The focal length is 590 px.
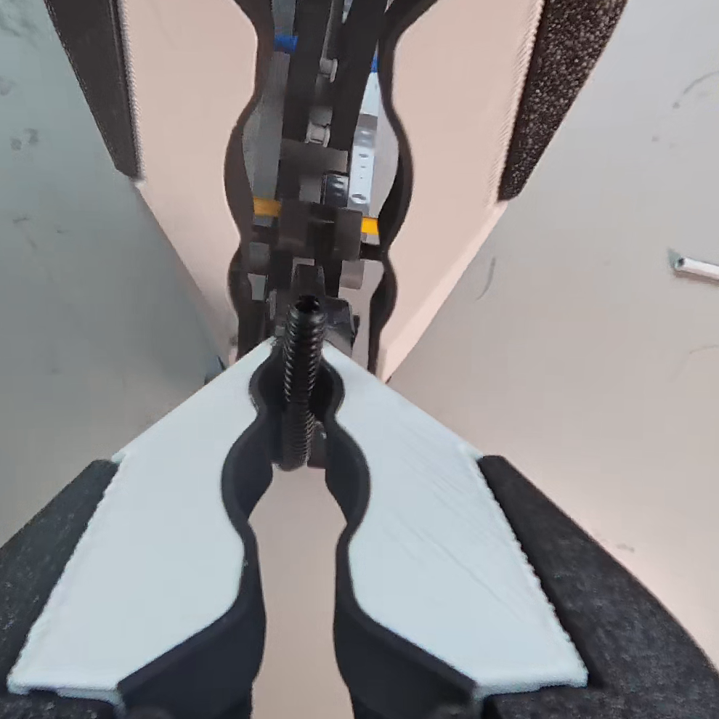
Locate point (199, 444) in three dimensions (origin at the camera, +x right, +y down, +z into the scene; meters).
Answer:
(-0.028, 0.015, 0.095)

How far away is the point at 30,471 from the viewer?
7.29 inches

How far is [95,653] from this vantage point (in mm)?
61

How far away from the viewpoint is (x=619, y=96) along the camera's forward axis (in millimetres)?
250

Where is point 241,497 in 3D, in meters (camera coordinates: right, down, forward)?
(-0.021, 0.025, 0.099)

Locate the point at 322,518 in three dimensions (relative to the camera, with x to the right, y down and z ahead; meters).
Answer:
(-0.015, 0.061, 0.211)

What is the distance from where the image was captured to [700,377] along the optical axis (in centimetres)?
25.5

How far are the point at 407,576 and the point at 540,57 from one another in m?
0.092

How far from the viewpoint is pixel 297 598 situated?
8.13 inches

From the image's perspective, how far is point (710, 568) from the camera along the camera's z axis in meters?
0.252

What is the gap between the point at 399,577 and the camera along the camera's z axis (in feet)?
0.244

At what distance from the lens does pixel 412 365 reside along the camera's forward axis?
8.79 inches

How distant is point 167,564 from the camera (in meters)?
0.073
